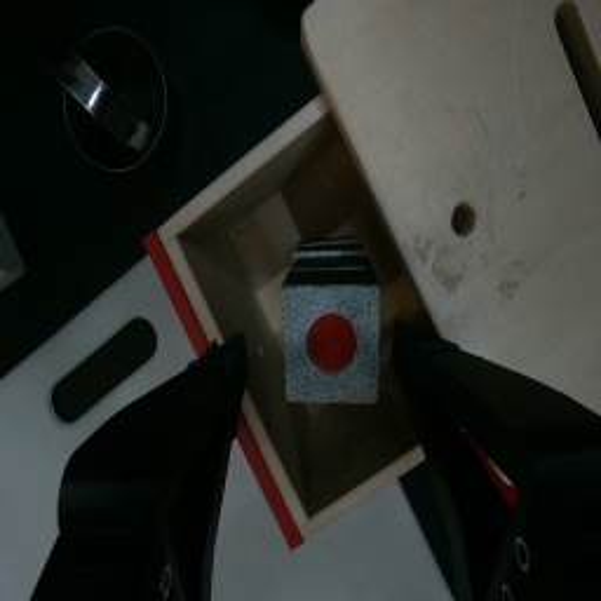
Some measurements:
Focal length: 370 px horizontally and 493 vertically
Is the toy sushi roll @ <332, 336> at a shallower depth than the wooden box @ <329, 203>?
yes

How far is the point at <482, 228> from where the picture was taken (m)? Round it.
about 0.14 m

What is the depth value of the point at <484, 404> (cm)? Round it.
about 8 cm

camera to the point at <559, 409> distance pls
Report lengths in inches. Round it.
about 3 in

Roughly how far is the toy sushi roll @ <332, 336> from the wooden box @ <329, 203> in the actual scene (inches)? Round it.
about 5 in

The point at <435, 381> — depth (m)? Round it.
about 0.11 m

